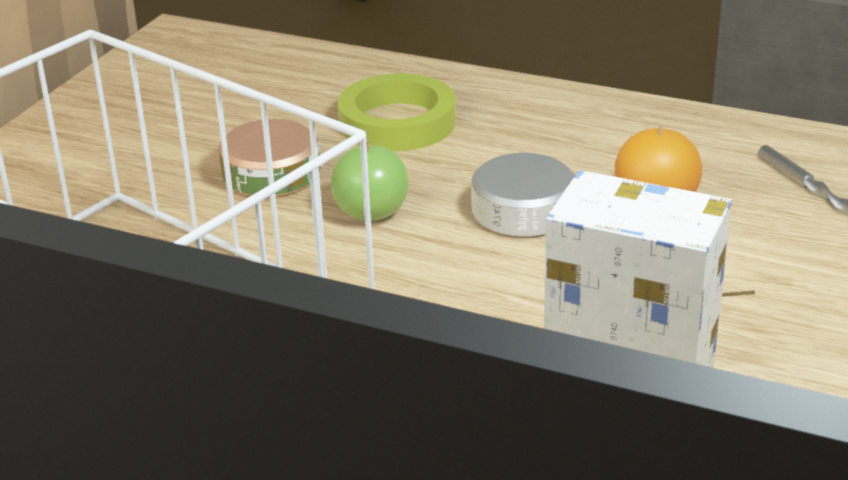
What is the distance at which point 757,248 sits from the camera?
43.32 inches

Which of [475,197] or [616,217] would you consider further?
[475,197]

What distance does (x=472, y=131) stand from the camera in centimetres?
127.4

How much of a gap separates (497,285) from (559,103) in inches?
11.97

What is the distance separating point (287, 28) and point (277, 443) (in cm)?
285.0

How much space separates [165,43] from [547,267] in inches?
28.11

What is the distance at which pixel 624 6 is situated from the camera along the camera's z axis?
3345 millimetres

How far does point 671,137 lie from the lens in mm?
1122

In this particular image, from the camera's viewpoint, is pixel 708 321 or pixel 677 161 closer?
pixel 708 321

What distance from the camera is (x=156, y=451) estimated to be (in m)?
0.55

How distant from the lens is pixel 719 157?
1.22 m

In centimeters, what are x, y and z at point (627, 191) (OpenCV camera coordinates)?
(12.6, -3.0, 87.0)

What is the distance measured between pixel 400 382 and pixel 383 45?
2.77 metres

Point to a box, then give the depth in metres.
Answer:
[637,266], 0.838 metres

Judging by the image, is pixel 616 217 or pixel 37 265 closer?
pixel 37 265

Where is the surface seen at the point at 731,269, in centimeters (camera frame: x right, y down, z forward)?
(23.6, 2.3, 107.7)

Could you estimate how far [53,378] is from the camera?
551 mm

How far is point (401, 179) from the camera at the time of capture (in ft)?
3.70
